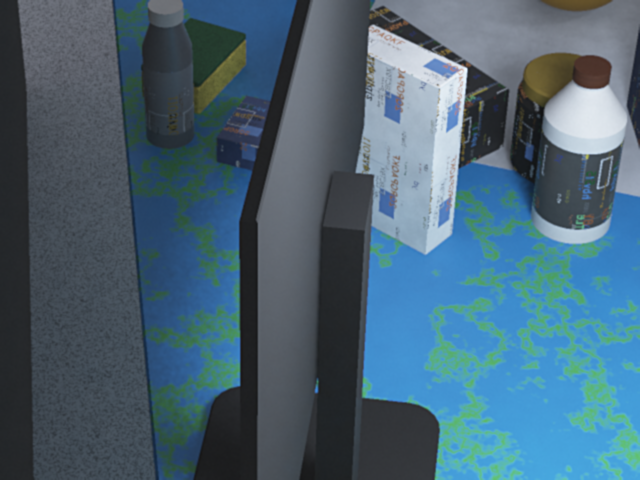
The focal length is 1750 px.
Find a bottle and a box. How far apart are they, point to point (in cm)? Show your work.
Bottle: pixel (579, 156), depth ~ 141.0 cm
Box: pixel (411, 139), depth ~ 139.3 cm
Difference across the image ~ 13.7 cm
Depth difference = 141.0 - 139.3 = 1.7 cm
Total distance = sqrt(difference across the image**2 + depth difference**2) = sqrt(13.7**2 + 1.7**2) = 13.8 cm
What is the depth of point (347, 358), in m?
1.096
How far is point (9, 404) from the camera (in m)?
1.713
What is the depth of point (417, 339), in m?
1.371
